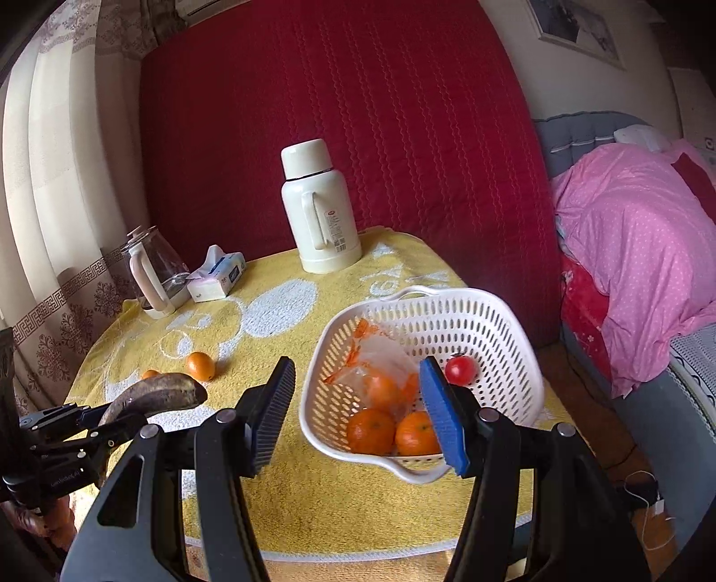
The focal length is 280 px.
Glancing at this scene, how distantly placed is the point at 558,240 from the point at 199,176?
5.230 ft

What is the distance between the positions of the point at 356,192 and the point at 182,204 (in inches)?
29.79

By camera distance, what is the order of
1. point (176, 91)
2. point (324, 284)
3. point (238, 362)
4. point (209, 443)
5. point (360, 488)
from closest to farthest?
point (209, 443), point (360, 488), point (238, 362), point (324, 284), point (176, 91)

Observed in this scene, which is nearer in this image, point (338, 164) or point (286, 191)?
point (286, 191)

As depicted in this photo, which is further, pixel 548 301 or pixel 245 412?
pixel 548 301

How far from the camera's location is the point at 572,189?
92.2cm

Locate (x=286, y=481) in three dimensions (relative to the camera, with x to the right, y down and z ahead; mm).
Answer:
(-58, 159, 189)

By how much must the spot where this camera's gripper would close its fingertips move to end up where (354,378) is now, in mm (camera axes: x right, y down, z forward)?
(-1, 31, 82)

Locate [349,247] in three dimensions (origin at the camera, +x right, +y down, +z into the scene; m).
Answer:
(-0.009, -0.087, 0.513)

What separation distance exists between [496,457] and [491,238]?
41.24 inches

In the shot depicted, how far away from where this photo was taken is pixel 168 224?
1.013m

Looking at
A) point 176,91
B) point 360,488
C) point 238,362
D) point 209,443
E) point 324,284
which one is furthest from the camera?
point 176,91

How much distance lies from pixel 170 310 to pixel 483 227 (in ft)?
3.397

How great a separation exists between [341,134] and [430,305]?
0.885 metres

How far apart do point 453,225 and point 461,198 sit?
109 mm

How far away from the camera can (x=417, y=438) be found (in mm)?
173

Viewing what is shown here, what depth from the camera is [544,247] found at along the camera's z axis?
0.940m

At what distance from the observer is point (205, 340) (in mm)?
399

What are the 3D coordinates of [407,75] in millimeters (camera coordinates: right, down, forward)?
(209, -851, 811)

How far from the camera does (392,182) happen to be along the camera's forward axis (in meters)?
0.938

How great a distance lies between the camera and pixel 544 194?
2.909 feet

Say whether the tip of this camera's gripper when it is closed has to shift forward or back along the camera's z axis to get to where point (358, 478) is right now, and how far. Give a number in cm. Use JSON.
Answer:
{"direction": "forward", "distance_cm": 5.3}

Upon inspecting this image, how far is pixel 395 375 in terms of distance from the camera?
21.3cm

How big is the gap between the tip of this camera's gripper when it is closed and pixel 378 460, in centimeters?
5.6

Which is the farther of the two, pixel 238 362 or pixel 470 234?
pixel 470 234

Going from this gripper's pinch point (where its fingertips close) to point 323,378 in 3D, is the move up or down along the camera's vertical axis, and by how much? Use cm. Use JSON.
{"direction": "down", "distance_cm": 3.1}

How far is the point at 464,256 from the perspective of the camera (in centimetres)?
97.7
